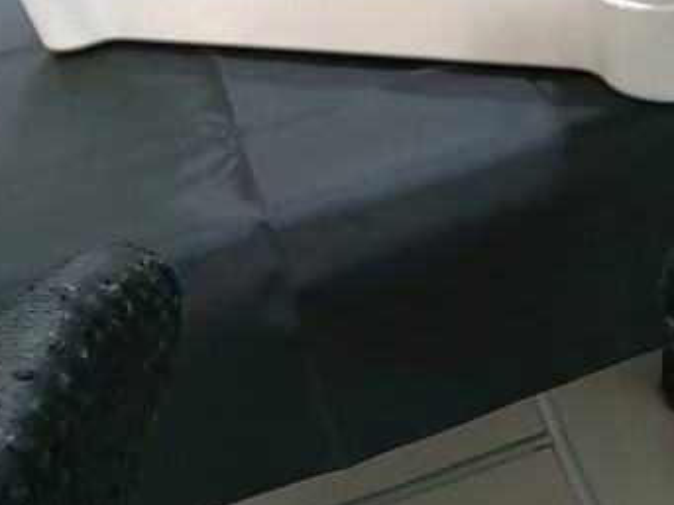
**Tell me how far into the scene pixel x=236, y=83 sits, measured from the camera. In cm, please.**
31.4

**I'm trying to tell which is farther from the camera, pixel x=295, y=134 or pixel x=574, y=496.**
pixel x=574, y=496

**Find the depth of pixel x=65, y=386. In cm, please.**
7.2

